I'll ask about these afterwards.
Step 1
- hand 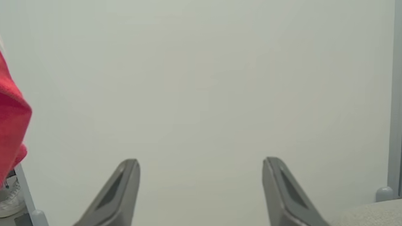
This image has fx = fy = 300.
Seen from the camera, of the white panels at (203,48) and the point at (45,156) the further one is the point at (45,156).
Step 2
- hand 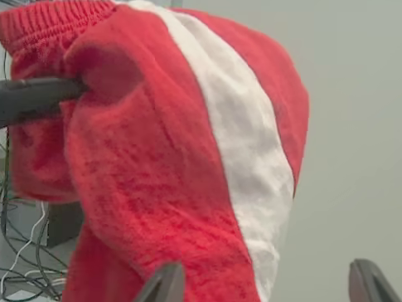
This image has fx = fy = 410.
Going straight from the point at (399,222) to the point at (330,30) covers three hundred thirty-seven millimetres.
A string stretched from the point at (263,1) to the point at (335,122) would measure two hundred forty-one millimetres.
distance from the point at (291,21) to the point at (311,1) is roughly forty-four millimetres
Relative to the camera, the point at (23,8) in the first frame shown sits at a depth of six hundred seventy-six millimetres.
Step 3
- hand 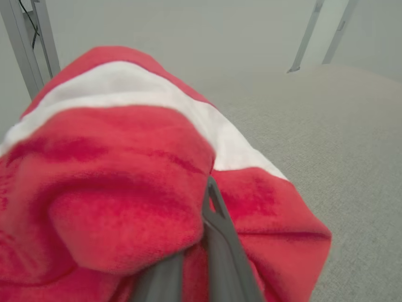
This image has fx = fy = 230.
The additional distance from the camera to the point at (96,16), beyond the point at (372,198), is one hundred ninety-three millimetres.
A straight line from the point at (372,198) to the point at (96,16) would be five hundred fifty-two millimetres long.
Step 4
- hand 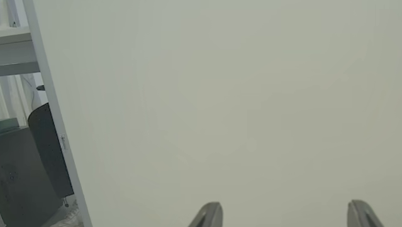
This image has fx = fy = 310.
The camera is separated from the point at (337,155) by six hundred thirty-four millimetres.
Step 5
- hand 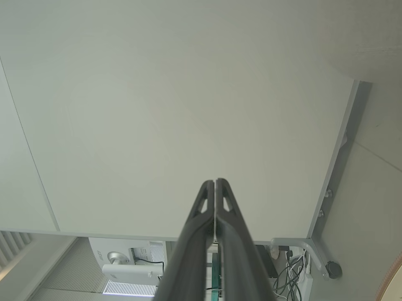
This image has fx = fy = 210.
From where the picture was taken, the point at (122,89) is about six hundred twenty millimetres away.
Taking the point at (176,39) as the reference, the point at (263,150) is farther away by one hundred thirteen millimetres.
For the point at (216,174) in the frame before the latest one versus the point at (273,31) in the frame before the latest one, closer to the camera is the point at (273,31) in the frame before the latest one.
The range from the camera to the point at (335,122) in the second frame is six hundred seventy-nine millimetres.
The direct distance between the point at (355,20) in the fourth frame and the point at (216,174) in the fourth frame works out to four hundred forty-eight millimetres.
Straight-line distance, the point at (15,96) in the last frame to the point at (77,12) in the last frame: three hundred forty-five millimetres.
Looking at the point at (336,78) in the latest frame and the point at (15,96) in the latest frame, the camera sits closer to the point at (336,78) in the latest frame.
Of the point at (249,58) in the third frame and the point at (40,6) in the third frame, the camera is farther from the point at (249,58) in the third frame.
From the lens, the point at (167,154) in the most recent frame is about seven hundred six millimetres away.
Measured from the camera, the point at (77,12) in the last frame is five hundred forty millimetres away.
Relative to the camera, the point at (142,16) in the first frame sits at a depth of six hundred sixty-three millimetres.
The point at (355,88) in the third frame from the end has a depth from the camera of five hundred eight millimetres.
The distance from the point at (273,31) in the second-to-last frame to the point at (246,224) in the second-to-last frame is four hundred fifty-one millimetres.
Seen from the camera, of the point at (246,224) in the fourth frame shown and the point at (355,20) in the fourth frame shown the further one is the point at (246,224) in the fourth frame shown.
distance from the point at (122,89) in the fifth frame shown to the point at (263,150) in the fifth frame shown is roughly four hundred seventy-eight millimetres
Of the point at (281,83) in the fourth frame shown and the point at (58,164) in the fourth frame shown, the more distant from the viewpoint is the point at (58,164) in the fourth frame shown.
